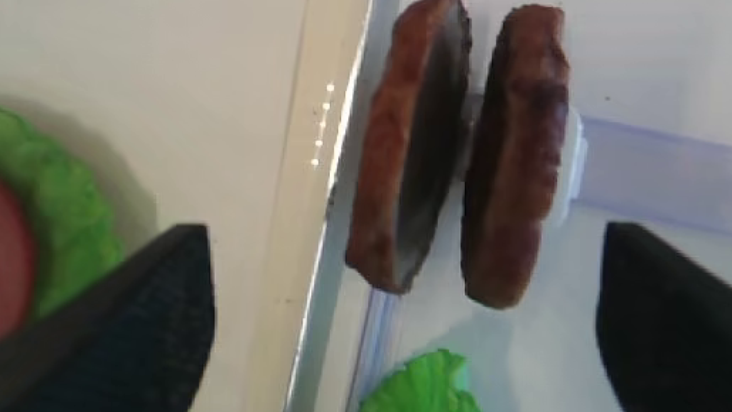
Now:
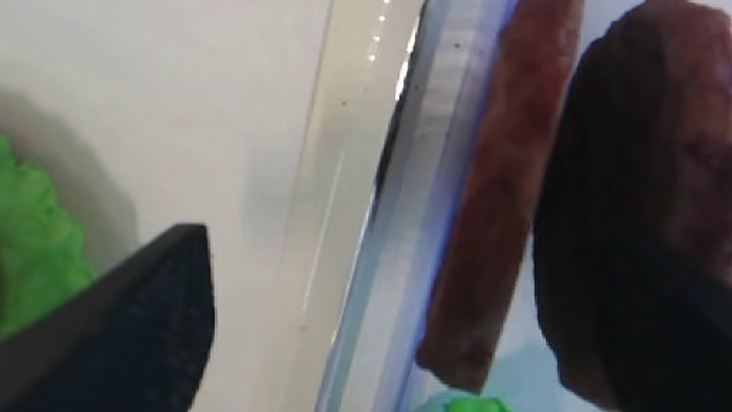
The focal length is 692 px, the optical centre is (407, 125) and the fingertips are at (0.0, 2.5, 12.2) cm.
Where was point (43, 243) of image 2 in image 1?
[83, 222]
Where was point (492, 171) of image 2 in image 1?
[382, 107]
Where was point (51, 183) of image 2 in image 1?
[92, 178]
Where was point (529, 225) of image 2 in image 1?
[407, 141]
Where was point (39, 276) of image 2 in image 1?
[79, 249]
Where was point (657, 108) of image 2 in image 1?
[505, 72]
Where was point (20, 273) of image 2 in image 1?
[65, 248]
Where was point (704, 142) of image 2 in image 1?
[522, 82]
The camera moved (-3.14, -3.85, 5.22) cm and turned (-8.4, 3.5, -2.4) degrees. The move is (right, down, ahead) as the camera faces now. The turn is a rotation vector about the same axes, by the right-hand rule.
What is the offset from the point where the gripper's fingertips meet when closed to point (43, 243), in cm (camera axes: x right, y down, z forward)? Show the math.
Match in image 1: (83, 222)
Lens distortion: small
With the camera's turn undone = (83, 222) rotated by (8.4, -3.5, 2.4) degrees = (31, 107)
Shift in y = 107 - 243 = -136 px
Pixels from centre = 107 - 125 = -18 px
Depth = (focal length × move down - pixels from centre × move ahead) / shift = (692 × (-3.85) - (-18) × 5.22) / (-136) = (-2664.2 - (-93.96)) / (-136) = -2570.24 / (-136) = 18.9 cm
Right of the camera = (x - centre x) × depth / focal length = (43 - 407) × 18.9 / 692 = -9.9 cm
Down from the camera = (y - centre y) × depth / focal length = (243 - 125) × 18.9 / 692 = 3.2 cm
Offset = (right, down, depth) - fingertips = (-9.9, 3.2, 18.9) - (0.0, 2.5, 12.2) = (-9.9, 0.7, 6.7) cm
If I closed now, would that point be between the fingertips? no
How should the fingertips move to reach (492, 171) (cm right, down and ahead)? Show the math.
Match in image 1: (382, 107)
Lens distortion: small
With the camera's turn undone = (382, 107) rotated by (8.4, -3.5, 2.4) degrees = (342, 2)
Shift in y = 2 - 171 = -169 px
Pixels from centre = 2 - 125 = -123 px
Depth = (focal length × move down - pixels from centre × move ahead) / shift = (692 × (-3.85) - (-123) × 5.22) / (-169) = (-2664.2 - (-642.06)) / (-169) = -2022.14 / (-169) = 12.0 cm
Right of the camera = (x - centre x) × depth / focal length = (492 - 407) × 12.0 / 692 = 1.5 cm
Down from the camera = (y - centre y) × depth / focal length = (171 - 125) × 12.0 / 692 = 0.8 cm
Offset = (right, down, depth) - fingertips = (1.5, 0.8, 12.0) - (0.0, 2.5, 12.2) = (1.5, -1.7, -0.2) cm
If I closed now, would that point be between the fingertips? maybe
